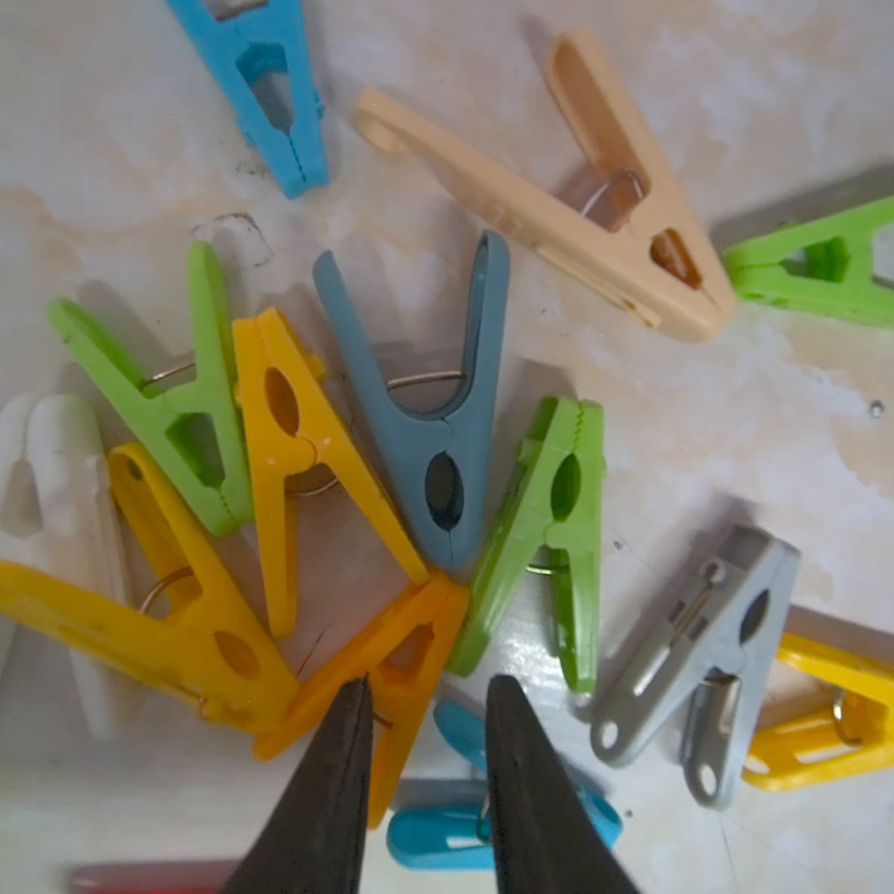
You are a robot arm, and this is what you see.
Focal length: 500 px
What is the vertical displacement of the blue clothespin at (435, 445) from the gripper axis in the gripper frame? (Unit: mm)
47 up
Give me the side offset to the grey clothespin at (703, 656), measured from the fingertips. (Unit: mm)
56 right
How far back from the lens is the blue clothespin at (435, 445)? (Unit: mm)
87
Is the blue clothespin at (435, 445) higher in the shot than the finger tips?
yes
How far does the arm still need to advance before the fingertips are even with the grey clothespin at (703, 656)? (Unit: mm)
8
